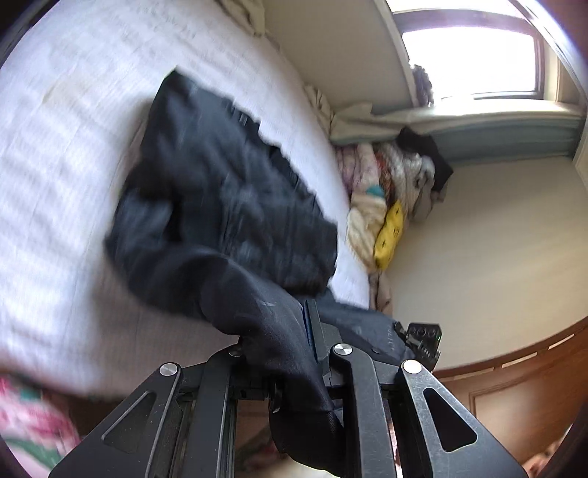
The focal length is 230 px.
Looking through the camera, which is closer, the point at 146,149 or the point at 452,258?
the point at 146,149

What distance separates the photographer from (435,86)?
748mm

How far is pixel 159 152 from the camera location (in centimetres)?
18.3

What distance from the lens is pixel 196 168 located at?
217 mm

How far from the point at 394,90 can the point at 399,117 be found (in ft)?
0.509

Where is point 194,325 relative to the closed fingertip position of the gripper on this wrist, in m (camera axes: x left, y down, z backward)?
(0.109, 0.054, -0.114)

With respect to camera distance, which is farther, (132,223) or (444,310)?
(444,310)

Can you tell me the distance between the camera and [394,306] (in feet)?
3.818

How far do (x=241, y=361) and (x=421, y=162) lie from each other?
114.1 cm

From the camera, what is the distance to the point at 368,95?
35.65 inches

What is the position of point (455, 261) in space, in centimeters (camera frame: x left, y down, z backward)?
(-96.9, 6.6, -105.3)

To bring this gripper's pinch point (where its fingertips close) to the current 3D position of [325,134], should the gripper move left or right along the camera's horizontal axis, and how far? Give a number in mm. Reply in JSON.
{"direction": "right", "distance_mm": 180}

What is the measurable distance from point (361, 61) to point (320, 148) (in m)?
0.520

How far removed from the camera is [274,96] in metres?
0.570

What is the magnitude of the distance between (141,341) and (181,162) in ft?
0.607

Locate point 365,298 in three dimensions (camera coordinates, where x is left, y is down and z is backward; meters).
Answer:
(-0.342, 0.210, -0.950)

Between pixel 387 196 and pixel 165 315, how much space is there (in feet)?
3.532

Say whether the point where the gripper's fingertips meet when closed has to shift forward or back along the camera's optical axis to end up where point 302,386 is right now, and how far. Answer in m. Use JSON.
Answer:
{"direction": "back", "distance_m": 0.062}

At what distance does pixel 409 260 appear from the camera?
1.205 meters

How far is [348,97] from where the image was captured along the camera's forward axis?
93.5cm

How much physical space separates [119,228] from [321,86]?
112.6 centimetres

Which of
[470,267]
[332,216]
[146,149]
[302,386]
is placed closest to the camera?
[302,386]

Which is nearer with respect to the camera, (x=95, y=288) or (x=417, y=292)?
(x=95, y=288)

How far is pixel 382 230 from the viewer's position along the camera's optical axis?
1.044 meters

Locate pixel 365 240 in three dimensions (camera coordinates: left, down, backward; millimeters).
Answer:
(-349, -44, -978)

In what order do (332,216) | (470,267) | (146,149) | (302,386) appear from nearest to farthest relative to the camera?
(302,386), (146,149), (332,216), (470,267)

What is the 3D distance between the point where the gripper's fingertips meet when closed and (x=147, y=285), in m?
0.109
